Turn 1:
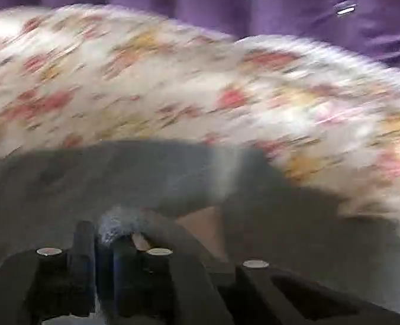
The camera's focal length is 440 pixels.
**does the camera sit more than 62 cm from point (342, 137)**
No

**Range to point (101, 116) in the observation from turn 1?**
32.9 cm

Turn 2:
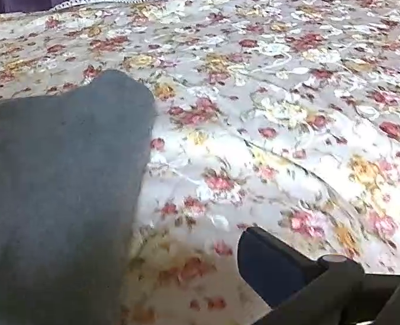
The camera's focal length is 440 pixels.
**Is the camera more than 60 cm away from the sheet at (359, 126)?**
No

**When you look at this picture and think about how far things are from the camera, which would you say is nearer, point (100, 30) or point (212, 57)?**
Point (212, 57)

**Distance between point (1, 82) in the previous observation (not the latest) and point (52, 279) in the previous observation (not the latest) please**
33.0 cm

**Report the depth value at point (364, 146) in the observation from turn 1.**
29.7 cm

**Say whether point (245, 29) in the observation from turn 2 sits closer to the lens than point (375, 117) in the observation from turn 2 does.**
No

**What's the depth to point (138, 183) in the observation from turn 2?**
29.3 cm

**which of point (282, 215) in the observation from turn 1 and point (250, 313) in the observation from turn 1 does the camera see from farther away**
Point (282, 215) in the observation from turn 1

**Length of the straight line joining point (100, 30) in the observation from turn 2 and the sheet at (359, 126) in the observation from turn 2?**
36.5 cm

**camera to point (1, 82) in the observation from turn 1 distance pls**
37.1 cm

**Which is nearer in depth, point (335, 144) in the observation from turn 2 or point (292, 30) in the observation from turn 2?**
Point (335, 144) in the observation from turn 2

